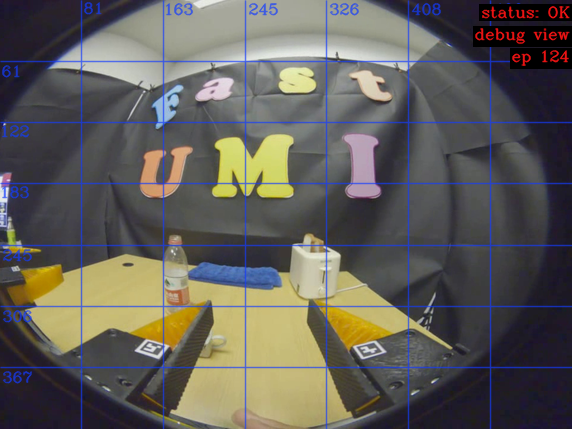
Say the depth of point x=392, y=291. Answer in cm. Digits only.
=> 68.4
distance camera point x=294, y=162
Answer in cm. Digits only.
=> 79.0
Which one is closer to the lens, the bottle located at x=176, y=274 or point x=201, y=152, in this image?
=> bottle located at x=176, y=274
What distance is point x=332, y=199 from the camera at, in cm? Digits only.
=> 75.5
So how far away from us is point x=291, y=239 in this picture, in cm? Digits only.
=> 78.9
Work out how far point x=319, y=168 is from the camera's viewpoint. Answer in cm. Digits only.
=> 76.9
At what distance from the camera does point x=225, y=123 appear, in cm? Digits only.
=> 84.6
